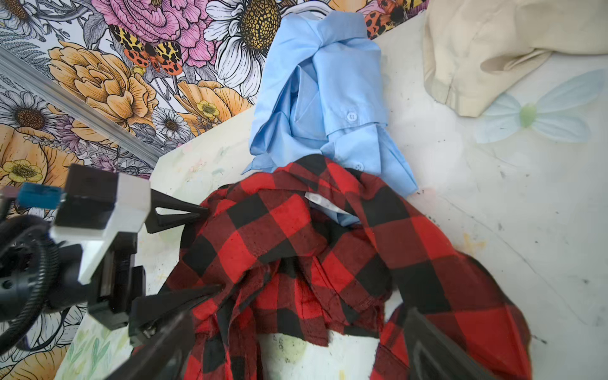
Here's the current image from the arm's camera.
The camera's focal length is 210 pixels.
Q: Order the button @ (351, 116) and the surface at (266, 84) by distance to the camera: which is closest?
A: The button @ (351, 116)
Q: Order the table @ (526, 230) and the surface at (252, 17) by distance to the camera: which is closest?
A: The table @ (526, 230)
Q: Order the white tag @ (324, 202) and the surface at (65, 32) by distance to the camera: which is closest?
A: The white tag @ (324, 202)
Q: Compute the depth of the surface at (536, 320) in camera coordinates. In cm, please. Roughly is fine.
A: 17cm
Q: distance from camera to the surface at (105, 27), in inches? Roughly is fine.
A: 19in
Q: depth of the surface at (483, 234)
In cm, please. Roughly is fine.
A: 21cm
